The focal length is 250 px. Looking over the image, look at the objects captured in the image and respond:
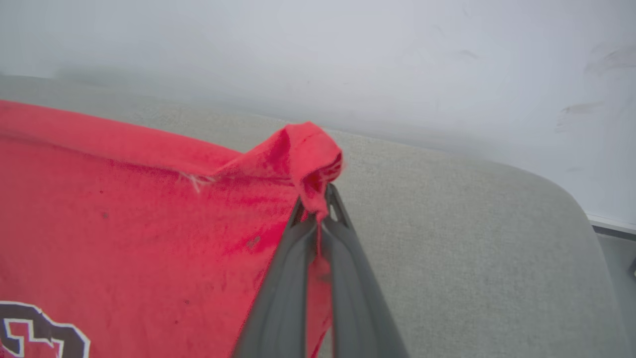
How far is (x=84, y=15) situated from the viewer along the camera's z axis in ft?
1.32

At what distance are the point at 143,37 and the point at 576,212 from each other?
74.4 cm

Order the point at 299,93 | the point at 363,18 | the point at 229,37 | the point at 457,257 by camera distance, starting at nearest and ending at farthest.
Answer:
1. the point at 457,257
2. the point at 363,18
3. the point at 229,37
4. the point at 299,93

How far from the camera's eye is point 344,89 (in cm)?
43.4

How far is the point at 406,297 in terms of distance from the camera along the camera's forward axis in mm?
237

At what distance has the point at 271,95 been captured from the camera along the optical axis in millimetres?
480

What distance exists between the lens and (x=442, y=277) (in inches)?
9.83

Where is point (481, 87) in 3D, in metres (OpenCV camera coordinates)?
(0.262, -0.141, 0.379)

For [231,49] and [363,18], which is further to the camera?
[231,49]

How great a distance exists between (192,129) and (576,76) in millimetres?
566

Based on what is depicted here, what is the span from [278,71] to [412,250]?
14.13 inches

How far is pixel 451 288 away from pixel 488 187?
0.16 m

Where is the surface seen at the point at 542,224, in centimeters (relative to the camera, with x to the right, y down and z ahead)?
(28.8, 6.2, 29.8)

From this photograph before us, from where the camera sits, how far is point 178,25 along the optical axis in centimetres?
39.1

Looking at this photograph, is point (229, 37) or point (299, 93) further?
point (299, 93)

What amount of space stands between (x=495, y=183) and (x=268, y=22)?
1.320ft

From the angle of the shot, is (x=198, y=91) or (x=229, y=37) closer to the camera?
(x=229, y=37)

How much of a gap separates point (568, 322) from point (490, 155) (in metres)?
0.34

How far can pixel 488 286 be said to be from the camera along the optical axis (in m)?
0.25

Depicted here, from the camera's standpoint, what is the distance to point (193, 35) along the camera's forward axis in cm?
40.2

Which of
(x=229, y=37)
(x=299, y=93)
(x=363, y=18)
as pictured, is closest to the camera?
(x=363, y=18)

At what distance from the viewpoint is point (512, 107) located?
15.56 inches

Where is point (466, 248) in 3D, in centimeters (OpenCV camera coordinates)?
(16.9, 8.2, 27.0)
